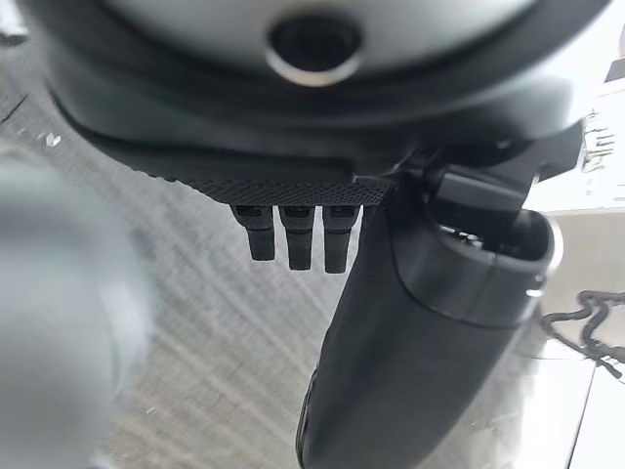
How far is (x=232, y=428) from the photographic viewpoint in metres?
0.606

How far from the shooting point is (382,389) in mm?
78

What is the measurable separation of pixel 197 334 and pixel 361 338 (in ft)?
1.835

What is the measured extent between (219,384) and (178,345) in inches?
4.78

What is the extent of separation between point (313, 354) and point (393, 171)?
72.6 cm

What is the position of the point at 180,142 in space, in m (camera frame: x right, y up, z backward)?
(-0.030, 0.021, -0.061)

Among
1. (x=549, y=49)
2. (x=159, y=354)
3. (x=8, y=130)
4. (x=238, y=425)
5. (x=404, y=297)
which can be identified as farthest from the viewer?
(x=238, y=425)

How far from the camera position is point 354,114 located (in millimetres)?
67

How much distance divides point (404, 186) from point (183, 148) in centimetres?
4.8

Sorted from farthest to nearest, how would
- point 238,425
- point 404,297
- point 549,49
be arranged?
point 238,425, point 404,297, point 549,49

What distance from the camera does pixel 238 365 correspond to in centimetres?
60.9

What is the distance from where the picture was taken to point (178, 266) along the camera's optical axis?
0.526m

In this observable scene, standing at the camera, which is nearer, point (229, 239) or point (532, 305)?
point (532, 305)

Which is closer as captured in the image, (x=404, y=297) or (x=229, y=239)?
(x=404, y=297)

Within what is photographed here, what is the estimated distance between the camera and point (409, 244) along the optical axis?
0.212 feet

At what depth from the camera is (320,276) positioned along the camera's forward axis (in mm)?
733

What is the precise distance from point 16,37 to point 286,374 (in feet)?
2.368

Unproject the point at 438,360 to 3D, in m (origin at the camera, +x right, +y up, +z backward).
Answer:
(0.027, -0.027, -0.070)

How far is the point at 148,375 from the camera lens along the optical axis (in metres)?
0.508

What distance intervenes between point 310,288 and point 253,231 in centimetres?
56.6

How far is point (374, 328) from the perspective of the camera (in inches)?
2.85

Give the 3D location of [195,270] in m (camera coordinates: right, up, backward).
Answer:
(-0.241, -0.045, -0.545)

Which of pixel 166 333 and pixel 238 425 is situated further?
pixel 238 425
